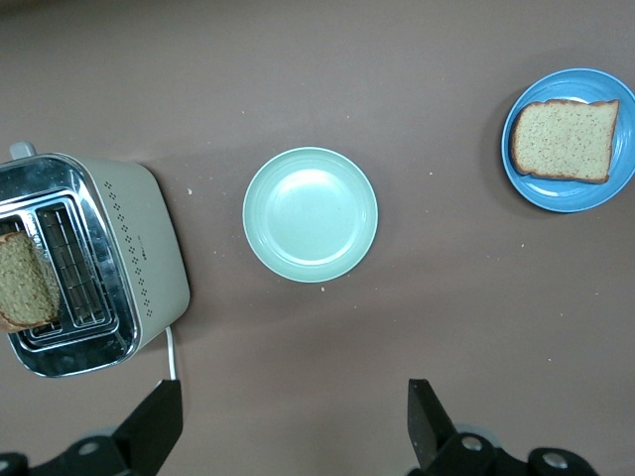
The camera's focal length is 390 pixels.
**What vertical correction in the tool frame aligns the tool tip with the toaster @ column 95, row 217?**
Go 6.7 centimeters up.

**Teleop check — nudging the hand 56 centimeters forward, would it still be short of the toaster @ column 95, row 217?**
Nope

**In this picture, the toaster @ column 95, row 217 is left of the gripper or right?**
For the toaster @ column 95, row 217, it's left.

